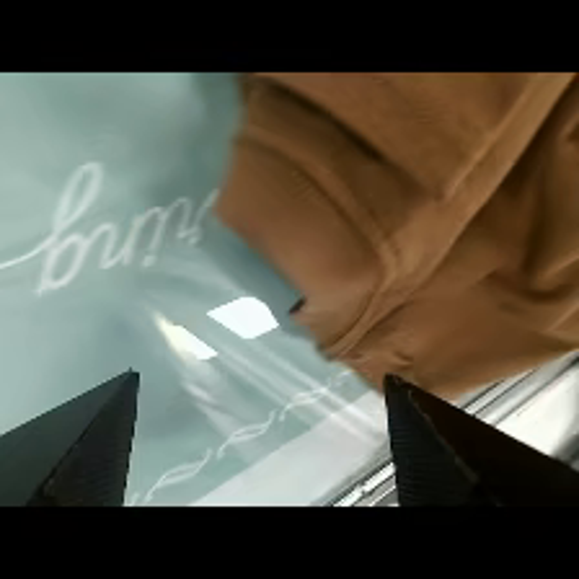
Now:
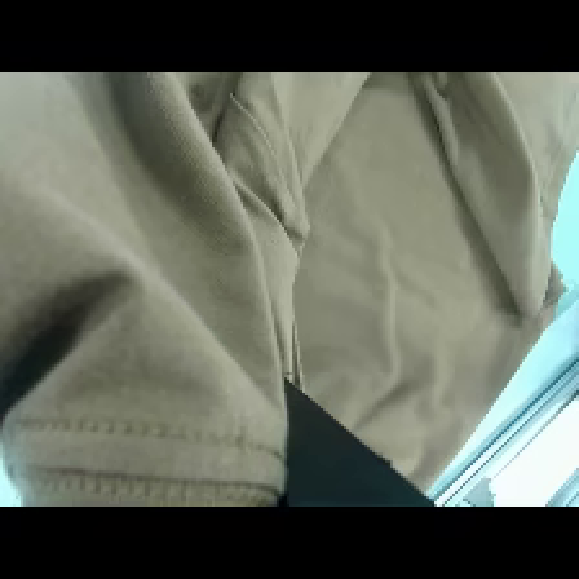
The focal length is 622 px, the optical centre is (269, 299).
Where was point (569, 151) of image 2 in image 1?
out of view
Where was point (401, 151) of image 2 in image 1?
out of view
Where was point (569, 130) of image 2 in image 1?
out of view
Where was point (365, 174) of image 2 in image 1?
out of view
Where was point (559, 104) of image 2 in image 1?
out of view
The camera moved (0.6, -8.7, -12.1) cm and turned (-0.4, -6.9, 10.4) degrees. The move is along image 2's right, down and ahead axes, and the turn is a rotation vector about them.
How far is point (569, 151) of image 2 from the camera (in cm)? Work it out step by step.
Match in image 1: out of view, so can't triangulate
Depth ≈ 47.1 cm
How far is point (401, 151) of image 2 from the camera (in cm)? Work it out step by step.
Match in image 1: out of view, so can't triangulate
Depth ≈ 37.8 cm
